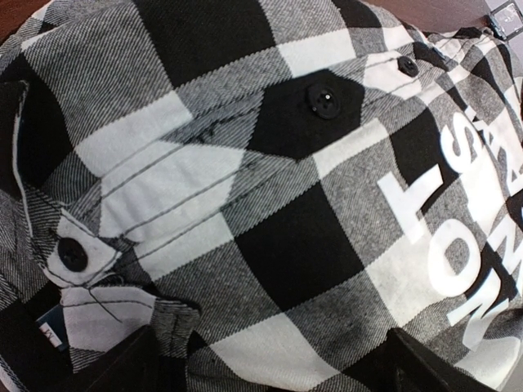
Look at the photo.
(1) Seen from the wrist camera, if the gripper carried a box over to the black button seen at [71, 253], which way would the gripper move, right or left?
Solution: left
(2) If the clothing seen at [276, 183] and the black button seen at [71, 253] were accidentally swapped, on which side of the black button seen at [71, 253] would the clothing seen at [276, 183] then be, right or left?
Solution: left
